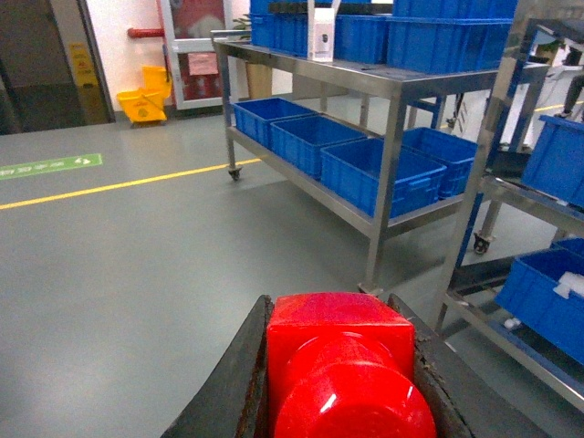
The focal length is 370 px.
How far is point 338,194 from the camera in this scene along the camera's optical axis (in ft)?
5.10

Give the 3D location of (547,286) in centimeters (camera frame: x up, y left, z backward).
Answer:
(-16.8, -70.8, -103.1)

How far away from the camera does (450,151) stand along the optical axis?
1.75 m

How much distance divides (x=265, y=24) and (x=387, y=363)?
7.169 feet

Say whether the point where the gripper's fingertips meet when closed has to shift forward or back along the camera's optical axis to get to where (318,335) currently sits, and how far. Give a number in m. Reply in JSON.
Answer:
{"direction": "back", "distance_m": 0.024}

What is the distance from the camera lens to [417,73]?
1.28 meters

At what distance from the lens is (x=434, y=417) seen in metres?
0.07

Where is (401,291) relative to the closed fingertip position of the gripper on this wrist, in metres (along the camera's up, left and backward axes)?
(-0.262, -0.455, -1.532)

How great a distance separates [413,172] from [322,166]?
0.40 meters

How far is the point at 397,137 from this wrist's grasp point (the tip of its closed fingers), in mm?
1119

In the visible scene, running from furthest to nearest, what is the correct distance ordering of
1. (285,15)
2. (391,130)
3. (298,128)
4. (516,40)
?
(298,128) → (285,15) → (391,130) → (516,40)

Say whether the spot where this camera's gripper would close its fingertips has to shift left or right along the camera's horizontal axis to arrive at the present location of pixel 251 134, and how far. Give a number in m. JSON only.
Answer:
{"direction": "left", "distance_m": 0.279}

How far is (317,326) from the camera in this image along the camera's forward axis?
0.08 metres

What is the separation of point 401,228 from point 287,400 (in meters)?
1.37

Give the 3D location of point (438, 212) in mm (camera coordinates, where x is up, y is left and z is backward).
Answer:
(63, -568, -1469)

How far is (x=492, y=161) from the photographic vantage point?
98.5cm

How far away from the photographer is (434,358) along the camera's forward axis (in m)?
0.07

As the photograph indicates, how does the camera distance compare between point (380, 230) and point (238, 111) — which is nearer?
point (380, 230)

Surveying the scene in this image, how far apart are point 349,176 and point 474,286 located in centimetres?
61.0

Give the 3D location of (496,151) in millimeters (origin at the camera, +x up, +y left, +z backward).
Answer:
(205, -533, -971)

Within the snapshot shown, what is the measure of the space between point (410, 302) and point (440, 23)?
1065 mm

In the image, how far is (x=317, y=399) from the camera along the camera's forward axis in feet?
0.21

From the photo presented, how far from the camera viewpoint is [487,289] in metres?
1.35

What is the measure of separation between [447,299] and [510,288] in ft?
0.62

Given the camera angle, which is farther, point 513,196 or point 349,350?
point 513,196

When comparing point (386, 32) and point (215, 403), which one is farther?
point (386, 32)

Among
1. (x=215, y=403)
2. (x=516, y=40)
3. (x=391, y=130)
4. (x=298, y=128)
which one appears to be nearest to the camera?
(x=215, y=403)
